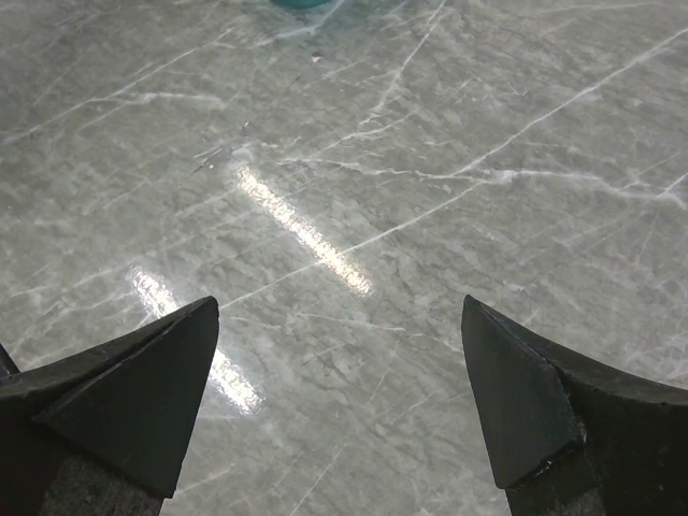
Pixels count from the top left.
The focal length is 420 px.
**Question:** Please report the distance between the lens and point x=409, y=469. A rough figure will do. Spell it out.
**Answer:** Thirty-two centimetres.

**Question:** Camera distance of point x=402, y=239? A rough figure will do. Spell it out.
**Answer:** Thirty-eight centimetres.

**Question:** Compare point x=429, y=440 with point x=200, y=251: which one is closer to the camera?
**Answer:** Point x=429, y=440.

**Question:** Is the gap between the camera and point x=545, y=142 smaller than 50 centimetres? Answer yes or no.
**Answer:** Yes.

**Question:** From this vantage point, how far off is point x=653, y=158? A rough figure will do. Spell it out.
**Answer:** Thirty-seven centimetres.

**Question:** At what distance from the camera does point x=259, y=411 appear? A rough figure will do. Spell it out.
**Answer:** Thirty-five centimetres.

